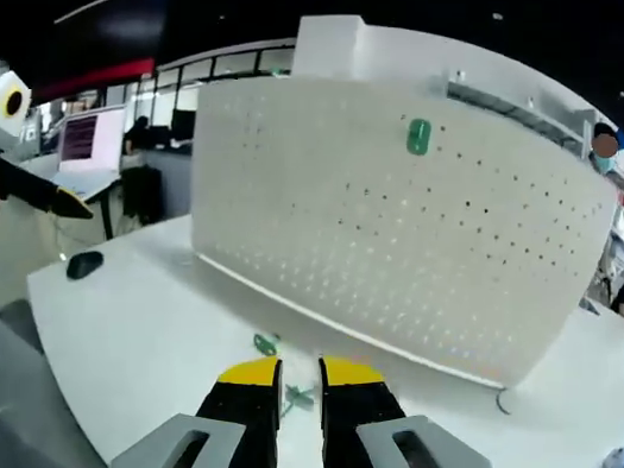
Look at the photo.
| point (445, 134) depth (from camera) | 0.250 m |
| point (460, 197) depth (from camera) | 0.263 m |
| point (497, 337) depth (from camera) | 0.275 m |
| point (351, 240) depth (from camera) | 0.345 m |
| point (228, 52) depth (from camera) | 3.413 m |
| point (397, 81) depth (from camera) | 2.276 m |
